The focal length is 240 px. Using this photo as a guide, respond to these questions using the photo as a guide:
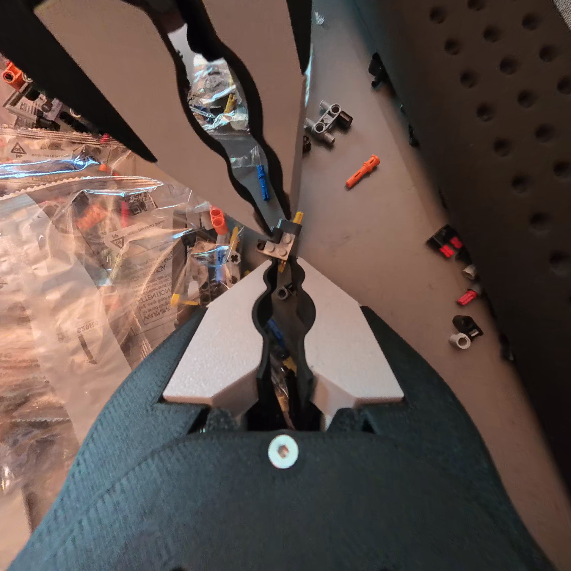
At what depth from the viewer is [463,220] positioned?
0.14 metres

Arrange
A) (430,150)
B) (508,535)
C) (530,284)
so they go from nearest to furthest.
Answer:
(508,535)
(530,284)
(430,150)

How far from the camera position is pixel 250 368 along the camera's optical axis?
0.07 metres

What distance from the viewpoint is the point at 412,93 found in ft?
0.47

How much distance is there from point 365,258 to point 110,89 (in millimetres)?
140

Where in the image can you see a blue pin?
(262, 182)

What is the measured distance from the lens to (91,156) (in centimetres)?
17.4

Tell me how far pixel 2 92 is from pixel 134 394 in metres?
0.28

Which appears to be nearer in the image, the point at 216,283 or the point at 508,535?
the point at 508,535

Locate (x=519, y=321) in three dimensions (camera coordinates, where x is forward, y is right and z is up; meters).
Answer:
(0.127, 0.124, -0.019)

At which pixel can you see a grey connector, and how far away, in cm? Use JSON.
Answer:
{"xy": [327, 119], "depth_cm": 15.9}

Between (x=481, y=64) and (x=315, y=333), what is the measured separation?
178 mm

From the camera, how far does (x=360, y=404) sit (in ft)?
0.20

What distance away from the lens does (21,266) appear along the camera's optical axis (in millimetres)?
135

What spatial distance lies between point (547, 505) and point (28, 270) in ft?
1.05

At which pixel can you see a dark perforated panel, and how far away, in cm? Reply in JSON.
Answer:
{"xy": [509, 123], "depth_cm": 12.9}

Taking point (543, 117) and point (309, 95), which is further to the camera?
point (309, 95)

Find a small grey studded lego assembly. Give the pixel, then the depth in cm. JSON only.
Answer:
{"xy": [282, 244], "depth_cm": 15.0}

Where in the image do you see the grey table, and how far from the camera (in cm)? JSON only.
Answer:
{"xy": [355, 247], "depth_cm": 15.7}

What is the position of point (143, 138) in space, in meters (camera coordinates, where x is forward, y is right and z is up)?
(0.083, -0.049, 0.051)

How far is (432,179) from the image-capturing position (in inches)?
6.09

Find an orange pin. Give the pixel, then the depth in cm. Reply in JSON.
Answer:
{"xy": [362, 171], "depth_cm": 15.4}

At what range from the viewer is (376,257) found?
15.5 cm
